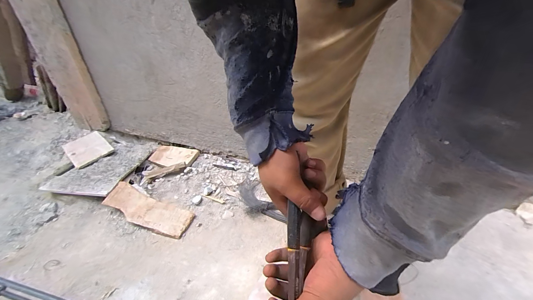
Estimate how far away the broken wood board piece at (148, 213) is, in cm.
70.8
